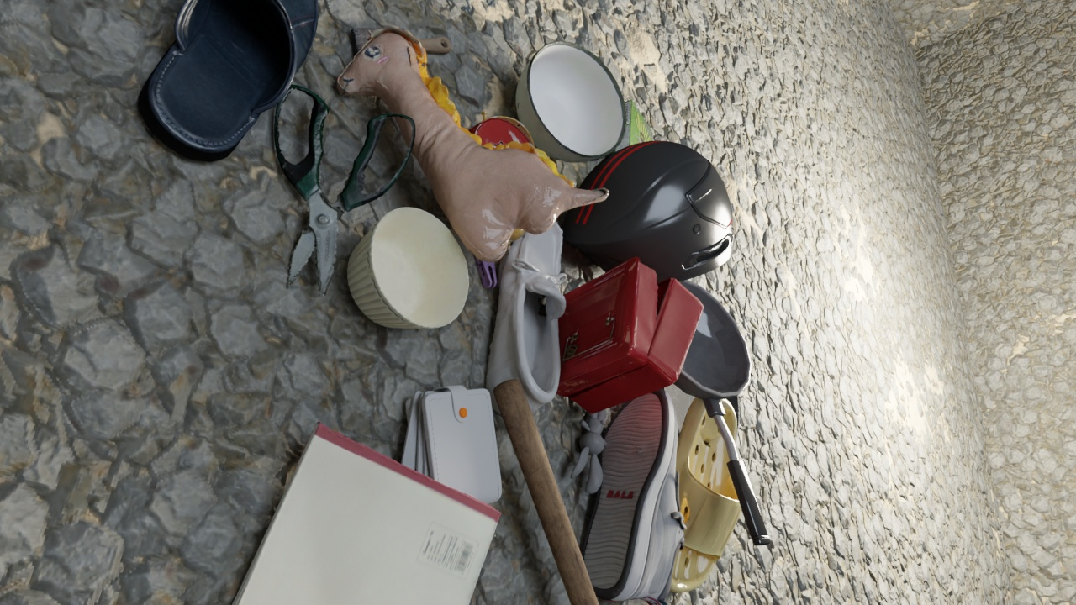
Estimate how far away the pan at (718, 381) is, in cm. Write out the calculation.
Edge pixels: (722, 305), (750, 536)
Physical size across the line of sight ≈ 29.2 cm
Size in pixels = √((750 - 722)² + (536 - 305)²) = 233 px
Focal length ≈ 770 px
Depth = focal length · physical size / size in pixels = 770 · 29.2 / 233 = 96.5 cm
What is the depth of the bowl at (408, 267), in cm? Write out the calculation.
Edge pixels: (346, 269), (468, 269)
Physical size across the line of sight ≈ 11.5 cm
Size in pixels = 468 - 346 = 122 px
Depth = focal length · physical size / size in pixels = 770 · 11.5 / 122 = 72.6 cm
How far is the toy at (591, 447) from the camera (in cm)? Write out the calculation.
Edge pixels: (597, 412), (590, 494)
Physical size across the line of sight ≈ 9.6 cm
Size in pixels = √((597 - 590)² + (494 - 412)²) = 82 px
Depth = focal length · physical size / size in pixels = 770 · 9.6 / 82 = 90.1 cm
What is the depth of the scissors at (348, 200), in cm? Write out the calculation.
Edge pixels: (321, 98), (321, 293)
Physical size across the line of sight ≈ 17.7 cm
Size in pixels = 293 - 98 = 195 px
Depth = focal length · physical size / size in pixels = 770 · 17.7 / 195 = 69.9 cm
